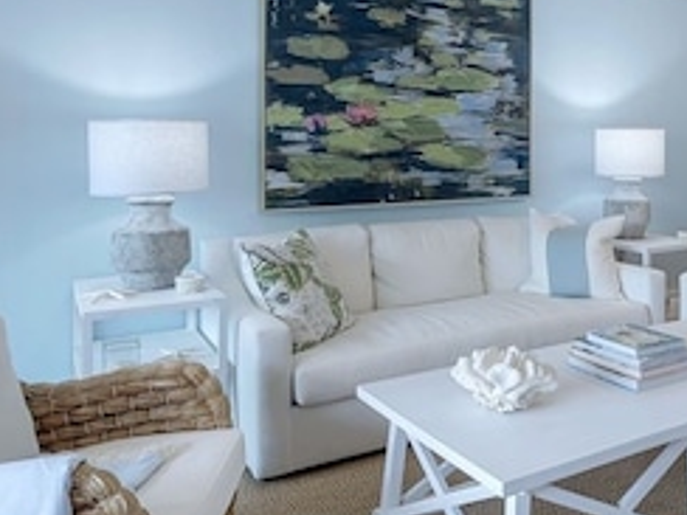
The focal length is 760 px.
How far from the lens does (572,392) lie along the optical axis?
226 centimetres

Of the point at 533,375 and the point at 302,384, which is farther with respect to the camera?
the point at 302,384

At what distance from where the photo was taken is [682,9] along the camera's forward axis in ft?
15.4

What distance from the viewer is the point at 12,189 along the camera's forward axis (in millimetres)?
3508

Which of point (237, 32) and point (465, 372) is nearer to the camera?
point (465, 372)

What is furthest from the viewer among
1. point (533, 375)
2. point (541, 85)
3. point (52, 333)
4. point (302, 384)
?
point (541, 85)

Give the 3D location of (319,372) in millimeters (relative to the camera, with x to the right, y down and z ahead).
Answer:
(-49, 395, 2892)

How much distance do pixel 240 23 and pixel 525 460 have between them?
2600 millimetres

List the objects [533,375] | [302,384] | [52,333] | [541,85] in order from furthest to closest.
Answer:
[541,85] > [52,333] > [302,384] > [533,375]

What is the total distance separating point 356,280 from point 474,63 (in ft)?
4.66

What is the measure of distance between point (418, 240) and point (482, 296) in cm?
42

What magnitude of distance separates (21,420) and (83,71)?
6.06 feet

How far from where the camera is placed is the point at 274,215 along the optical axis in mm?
3897

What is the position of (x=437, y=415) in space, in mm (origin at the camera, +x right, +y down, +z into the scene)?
(276, 427, 2165)

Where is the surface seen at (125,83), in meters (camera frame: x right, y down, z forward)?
(-0.89, -0.77, 3.59)

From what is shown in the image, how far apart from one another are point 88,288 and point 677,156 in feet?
11.7

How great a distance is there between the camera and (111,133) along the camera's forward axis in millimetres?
3106

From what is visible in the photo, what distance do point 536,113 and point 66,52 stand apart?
7.79 ft

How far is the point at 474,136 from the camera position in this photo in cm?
416

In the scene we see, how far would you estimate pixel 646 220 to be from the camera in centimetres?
419

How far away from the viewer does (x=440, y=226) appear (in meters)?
3.79

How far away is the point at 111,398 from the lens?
240 centimetres

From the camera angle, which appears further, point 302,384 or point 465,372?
point 302,384
